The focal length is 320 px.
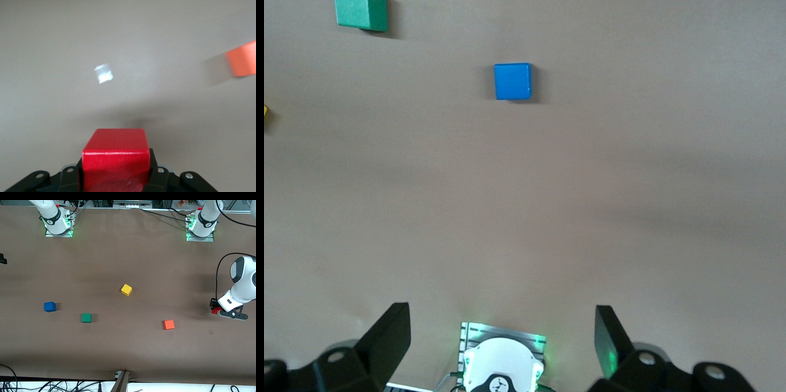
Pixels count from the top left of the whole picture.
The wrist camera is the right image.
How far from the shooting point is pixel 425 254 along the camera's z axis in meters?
0.65

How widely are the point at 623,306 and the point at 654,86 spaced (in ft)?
1.41

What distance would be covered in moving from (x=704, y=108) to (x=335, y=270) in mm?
781

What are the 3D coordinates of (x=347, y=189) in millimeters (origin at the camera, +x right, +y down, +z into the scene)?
(-346, -16, 602)

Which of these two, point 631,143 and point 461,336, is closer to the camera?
point 631,143

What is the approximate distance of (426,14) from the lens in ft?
1.55

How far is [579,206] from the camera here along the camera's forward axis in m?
0.57

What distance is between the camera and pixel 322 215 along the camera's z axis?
2.067 feet

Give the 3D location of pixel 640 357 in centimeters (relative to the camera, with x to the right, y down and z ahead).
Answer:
(3.8, 5.4, 10.6)

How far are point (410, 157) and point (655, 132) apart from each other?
42.1 centimetres

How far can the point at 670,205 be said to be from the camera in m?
0.55

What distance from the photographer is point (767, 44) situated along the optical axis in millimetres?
446

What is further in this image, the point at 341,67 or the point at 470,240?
the point at 470,240

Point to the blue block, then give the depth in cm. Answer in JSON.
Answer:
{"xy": [513, 83], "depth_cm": 45.2}

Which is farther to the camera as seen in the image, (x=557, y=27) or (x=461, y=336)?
(x=461, y=336)

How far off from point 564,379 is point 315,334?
2.027 ft

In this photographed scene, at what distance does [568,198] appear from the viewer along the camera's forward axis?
0.57 m

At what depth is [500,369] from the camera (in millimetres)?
656
